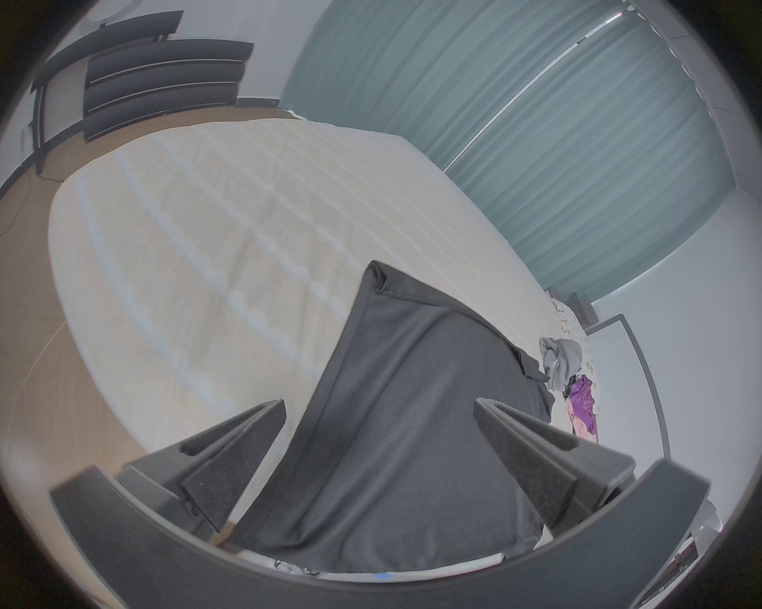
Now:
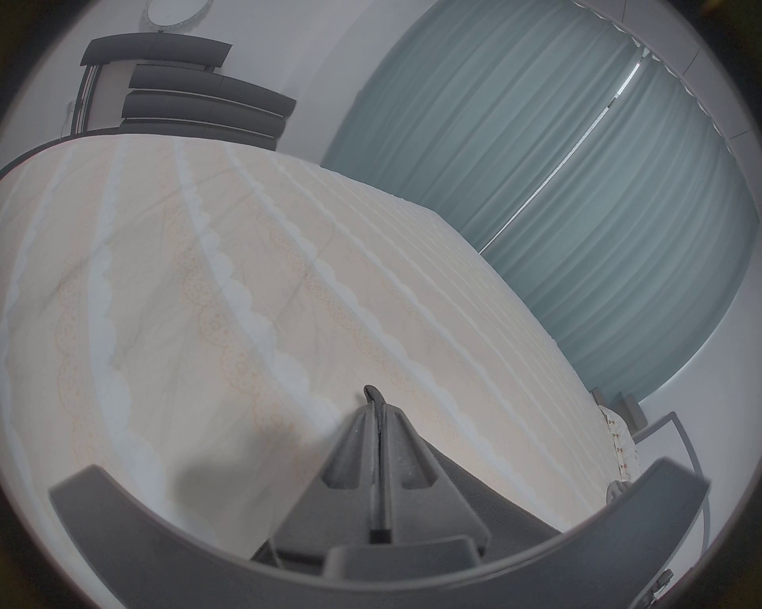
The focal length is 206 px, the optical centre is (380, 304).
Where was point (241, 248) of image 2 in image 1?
[322, 188]
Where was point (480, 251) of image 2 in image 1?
[444, 169]
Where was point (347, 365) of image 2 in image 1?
[372, 224]
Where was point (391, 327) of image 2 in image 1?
[383, 214]
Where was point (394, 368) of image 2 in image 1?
[386, 227]
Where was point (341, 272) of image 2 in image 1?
[358, 194]
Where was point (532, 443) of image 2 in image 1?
[456, 270]
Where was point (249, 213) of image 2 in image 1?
[312, 171]
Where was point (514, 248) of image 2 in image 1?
[474, 165]
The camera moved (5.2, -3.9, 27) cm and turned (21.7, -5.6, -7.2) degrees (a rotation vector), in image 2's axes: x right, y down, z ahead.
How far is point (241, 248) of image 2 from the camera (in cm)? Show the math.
Match in image 1: (322, 188)
Lens distortion: too large to triangulate
Depth ≈ 13.1 cm
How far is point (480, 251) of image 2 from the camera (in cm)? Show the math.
Match in image 1: (444, 169)
Lens distortion: too large to triangulate
Depth ≈ 122.0 cm
